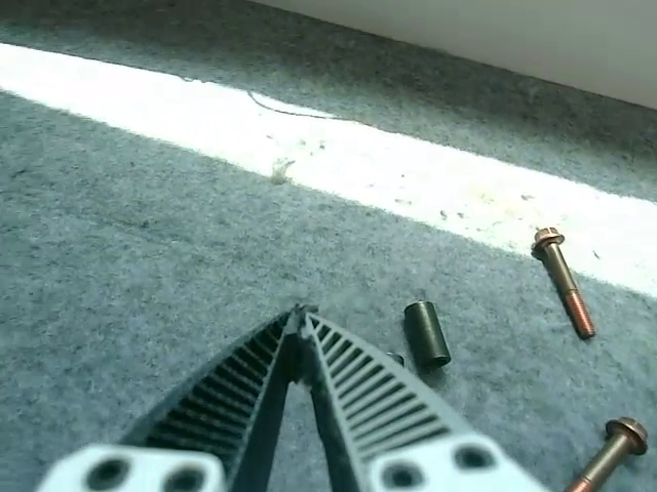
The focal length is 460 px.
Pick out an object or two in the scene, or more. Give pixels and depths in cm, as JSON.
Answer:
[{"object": "desk", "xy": [122, 227], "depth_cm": 28.1}]

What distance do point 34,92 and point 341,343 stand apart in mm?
337

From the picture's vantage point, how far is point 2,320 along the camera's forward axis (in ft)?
0.777

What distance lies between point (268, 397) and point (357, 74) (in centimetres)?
36.5

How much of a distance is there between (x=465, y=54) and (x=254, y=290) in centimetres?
33.6

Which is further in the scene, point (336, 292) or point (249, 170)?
point (249, 170)

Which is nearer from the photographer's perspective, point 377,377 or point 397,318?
point 377,377

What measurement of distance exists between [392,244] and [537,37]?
0.904ft

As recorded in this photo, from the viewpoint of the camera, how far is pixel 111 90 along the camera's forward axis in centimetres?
34.9

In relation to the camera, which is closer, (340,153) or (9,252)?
(9,252)

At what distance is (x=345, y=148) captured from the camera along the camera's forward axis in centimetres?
35.4

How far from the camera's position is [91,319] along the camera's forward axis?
245 mm

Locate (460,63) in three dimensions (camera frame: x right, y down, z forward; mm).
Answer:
(128, -177, 451)

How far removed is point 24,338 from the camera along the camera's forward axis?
0.233 metres

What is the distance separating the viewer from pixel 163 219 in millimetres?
288

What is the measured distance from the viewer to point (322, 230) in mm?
303

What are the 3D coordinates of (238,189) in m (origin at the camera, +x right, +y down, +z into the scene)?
(-0.061, -0.038, 0.313)

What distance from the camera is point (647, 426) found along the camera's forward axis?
0.850 feet
